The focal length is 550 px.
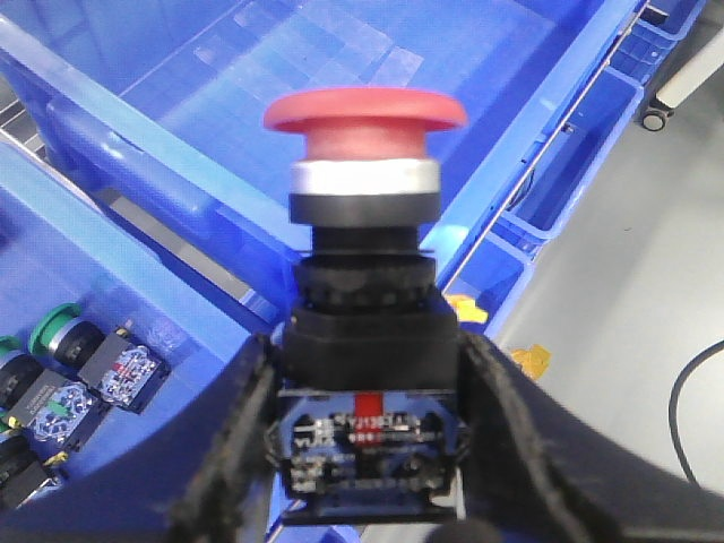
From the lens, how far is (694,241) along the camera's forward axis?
1.43 m

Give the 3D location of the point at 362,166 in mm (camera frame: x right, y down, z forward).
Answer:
(0, -14, 99)

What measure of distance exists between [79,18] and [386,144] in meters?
0.38

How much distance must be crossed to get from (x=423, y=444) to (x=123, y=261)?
17.3 centimetres

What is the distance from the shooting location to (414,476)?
4.13 inches

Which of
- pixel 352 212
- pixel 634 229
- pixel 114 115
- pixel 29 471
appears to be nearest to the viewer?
pixel 352 212

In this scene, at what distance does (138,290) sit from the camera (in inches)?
8.98

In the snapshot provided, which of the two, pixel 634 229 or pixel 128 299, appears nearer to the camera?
pixel 128 299

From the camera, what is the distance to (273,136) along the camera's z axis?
18.40 inches

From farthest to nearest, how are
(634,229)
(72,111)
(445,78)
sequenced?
1. (634,229)
2. (445,78)
3. (72,111)

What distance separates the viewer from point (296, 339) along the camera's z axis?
4.12 inches

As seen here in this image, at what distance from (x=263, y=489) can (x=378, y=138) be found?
6.7cm

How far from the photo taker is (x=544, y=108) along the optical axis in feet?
0.96

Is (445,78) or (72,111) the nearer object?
(72,111)

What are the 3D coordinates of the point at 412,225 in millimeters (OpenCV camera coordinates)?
(9, -4, 104)

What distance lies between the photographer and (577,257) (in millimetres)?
1400

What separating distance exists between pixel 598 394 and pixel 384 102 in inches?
51.16

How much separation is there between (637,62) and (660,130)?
366mm

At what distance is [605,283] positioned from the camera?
1.36m

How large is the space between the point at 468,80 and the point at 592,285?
0.99 metres

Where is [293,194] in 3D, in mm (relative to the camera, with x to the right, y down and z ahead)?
(-13, -10, 108)

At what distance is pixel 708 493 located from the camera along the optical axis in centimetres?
6.3

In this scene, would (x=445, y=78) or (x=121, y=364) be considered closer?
(x=121, y=364)
